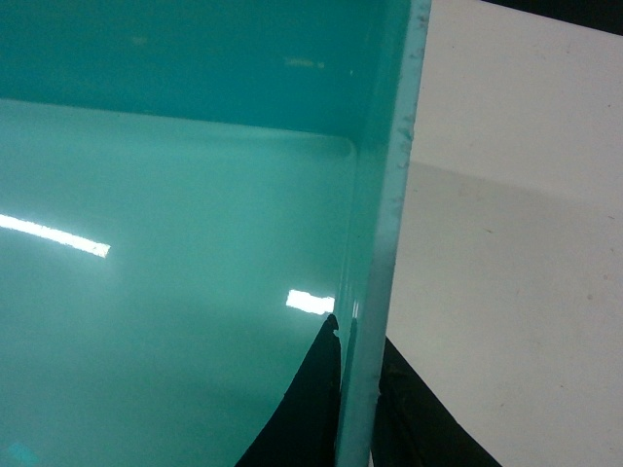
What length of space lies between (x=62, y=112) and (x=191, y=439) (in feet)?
0.517

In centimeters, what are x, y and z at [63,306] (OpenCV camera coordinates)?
(-10.3, 2.6, 15.8)

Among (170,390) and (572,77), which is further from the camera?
(572,77)

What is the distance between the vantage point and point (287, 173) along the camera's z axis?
167 mm

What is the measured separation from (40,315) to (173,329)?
5.6cm

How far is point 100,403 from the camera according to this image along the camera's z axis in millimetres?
151

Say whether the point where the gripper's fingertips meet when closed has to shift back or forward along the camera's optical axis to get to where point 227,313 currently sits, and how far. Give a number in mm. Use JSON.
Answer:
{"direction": "forward", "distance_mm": 52}

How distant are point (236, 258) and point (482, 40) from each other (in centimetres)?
17.7

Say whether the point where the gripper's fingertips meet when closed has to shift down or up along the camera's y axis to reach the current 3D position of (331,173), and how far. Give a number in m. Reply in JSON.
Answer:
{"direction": "up", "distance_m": 0.052}

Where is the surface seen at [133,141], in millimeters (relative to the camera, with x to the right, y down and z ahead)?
(-83, -46, 177)

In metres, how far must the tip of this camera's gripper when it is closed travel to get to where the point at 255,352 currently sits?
0.061

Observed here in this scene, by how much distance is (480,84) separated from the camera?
20.5 centimetres

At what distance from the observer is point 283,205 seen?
164 millimetres

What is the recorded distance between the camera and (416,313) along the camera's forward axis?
0.560 feet

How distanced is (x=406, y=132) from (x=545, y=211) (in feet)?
0.500

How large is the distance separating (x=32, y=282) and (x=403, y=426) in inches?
6.36

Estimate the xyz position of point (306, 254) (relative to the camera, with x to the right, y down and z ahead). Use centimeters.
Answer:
(-0.5, 0.5, 15.8)

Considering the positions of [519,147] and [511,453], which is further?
[519,147]

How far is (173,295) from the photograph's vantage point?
15.7 centimetres

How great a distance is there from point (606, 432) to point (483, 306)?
0.216 feet

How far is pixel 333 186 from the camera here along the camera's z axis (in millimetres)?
164

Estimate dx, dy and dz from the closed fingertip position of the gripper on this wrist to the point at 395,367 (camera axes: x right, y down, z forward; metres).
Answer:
(0.007, 0.002, -0.023)

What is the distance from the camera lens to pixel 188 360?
151mm

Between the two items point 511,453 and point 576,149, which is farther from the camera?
point 576,149

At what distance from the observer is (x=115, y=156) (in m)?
0.177
